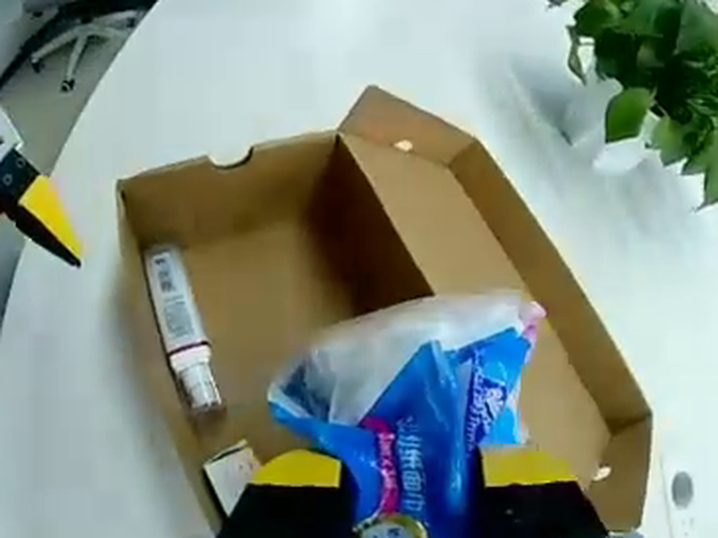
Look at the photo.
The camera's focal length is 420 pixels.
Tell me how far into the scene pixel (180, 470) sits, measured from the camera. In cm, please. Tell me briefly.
Estimated at 22.8 centimeters.
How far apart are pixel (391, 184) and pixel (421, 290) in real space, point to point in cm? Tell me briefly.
Approximately 8.3 centimeters.
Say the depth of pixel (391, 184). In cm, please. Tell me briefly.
Roughly 27.8 centimeters.
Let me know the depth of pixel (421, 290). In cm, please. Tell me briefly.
I'd say 23.6 centimeters.
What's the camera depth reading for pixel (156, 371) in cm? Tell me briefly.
The depth is 19.7 centimeters.
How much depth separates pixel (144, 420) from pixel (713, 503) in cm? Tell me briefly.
3.7 centimeters behind.
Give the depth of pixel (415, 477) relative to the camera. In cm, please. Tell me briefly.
Depth: 8.9 centimeters.
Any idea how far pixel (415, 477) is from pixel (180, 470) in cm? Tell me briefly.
Around 20.6 centimeters.
